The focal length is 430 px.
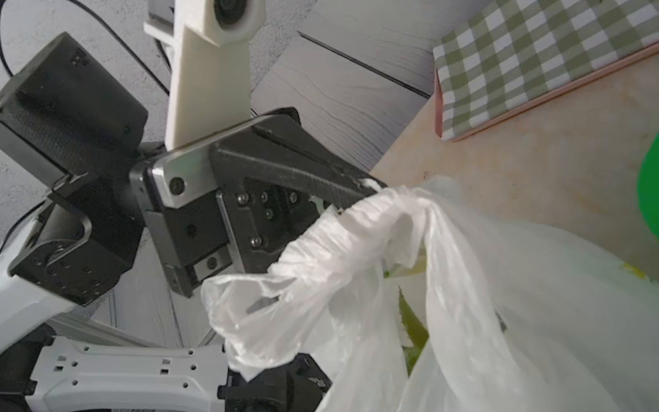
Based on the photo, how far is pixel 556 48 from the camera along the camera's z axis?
1.749 feet

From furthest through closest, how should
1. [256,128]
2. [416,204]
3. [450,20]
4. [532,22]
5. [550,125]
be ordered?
[450,20]
[532,22]
[550,125]
[256,128]
[416,204]

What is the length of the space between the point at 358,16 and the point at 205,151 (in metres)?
0.535

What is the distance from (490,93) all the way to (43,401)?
0.609 m

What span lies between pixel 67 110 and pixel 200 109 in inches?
3.11

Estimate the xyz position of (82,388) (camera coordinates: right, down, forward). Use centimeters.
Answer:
(-24.3, 16.7, 41.8)

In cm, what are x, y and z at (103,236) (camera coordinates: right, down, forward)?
(-13.5, 1.7, 25.1)

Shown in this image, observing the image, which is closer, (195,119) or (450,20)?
(195,119)

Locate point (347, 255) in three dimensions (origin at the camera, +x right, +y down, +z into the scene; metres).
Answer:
(0.005, 0.014, 0.133)

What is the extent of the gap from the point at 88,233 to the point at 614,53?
1.750ft

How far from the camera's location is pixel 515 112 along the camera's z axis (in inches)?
21.11

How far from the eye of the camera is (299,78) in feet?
2.171

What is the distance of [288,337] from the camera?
0.434 ft

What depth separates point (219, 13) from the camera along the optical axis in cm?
17.8

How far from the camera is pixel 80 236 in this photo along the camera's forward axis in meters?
0.256

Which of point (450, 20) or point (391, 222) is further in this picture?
point (450, 20)

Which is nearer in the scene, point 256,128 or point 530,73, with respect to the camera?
point 256,128

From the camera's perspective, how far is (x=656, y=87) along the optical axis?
43.6 centimetres

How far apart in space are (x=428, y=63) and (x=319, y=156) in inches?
23.11

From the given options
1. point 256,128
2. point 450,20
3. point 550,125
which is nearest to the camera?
point 256,128

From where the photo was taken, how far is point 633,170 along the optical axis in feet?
1.365

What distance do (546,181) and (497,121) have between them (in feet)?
0.364

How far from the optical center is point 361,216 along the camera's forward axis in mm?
136
